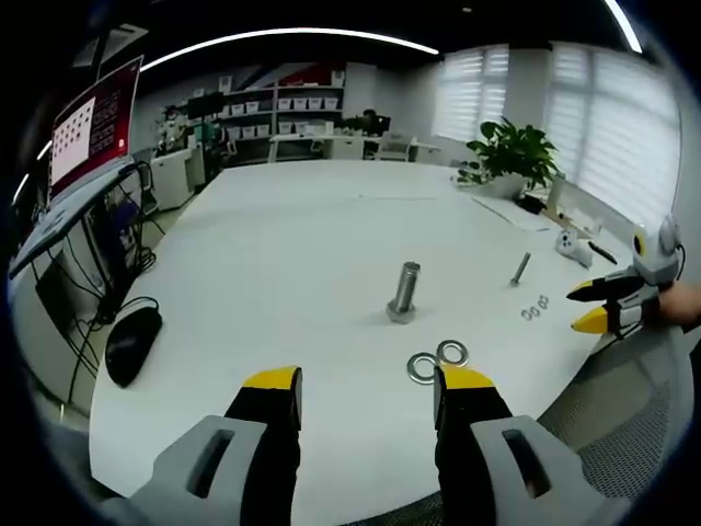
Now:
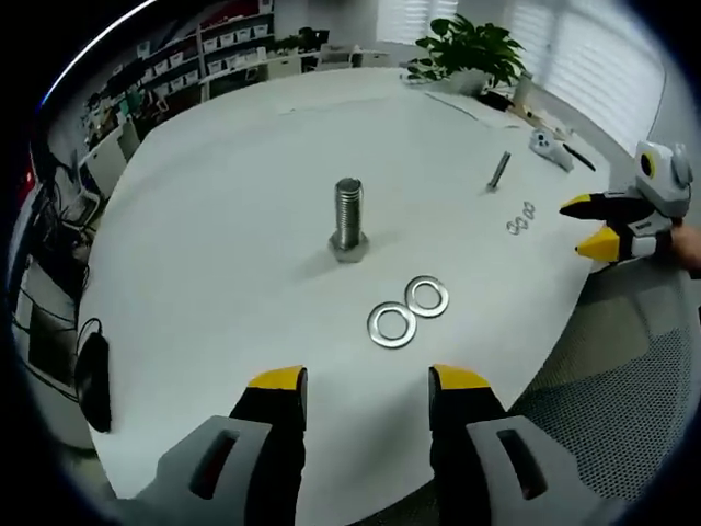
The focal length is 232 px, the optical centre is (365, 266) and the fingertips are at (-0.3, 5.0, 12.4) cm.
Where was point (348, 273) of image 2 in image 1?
[398, 330]
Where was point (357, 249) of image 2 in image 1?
[407, 314]
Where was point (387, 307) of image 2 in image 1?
[423, 356]
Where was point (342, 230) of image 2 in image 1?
[400, 298]
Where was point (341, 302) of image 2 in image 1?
[390, 348]
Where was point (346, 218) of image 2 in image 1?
[405, 289]
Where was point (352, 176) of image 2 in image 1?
[413, 261]
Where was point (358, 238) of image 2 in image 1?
[409, 306]
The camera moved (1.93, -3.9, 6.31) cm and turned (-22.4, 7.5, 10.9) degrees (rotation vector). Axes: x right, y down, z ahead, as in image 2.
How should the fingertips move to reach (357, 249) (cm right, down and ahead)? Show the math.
Same point in image 1: (407, 314)
Lens distortion: small
Corrected for the turn = (407, 314) rotated by (22.4, -7.5, -10.9) degrees = (376, 217)
Disparity in y = 217 - 249 = -32 px
Pixels from centre = 217 - 266 = -49 px
Depth = (focal length * move down - pixels from centre * move ahead) / disparity = (232 * (-3.9) - (-49) * 6.31) / (-32) = (-904.8 - (-309.19)) / (-32) = -595.61 / (-32) = 18.6 cm
Right of the camera = (x - centre x) * depth / focal length = (357 - 365) * 18.6 / 232 = -0.6 cm
Down from the camera = (y - centre y) * depth / focal length = (249 - 266) * 18.6 / 232 = -1.4 cm
From the fingertips = (right, down, depth) - fingertips = (-0.6, -1.4, 18.6) - (-0.3, 5.0, 12.4) = (-0.3, -6.4, 6.2) cm
If I closed now, would that point be between the fingertips? no
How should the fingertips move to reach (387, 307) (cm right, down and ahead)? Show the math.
Same point in image 1: (423, 356)
Lens distortion: too large to triangulate
Depth ≈ 17.5 cm
Right of the camera = (x - centre x) * depth / focal length = (387 - 365) * 17.5 / 232 = 1.7 cm
Down from the camera = (y - centre y) * depth / focal length = (307 - 266) * 17.5 / 232 = 3.1 cm
From the fingertips = (right, down, depth) - fingertips = (1.7, 3.1, 17.5) - (-0.3, 5.0, 12.4) = (2.0, -1.9, 5.1) cm
If I closed now, would that point be between the fingertips? no
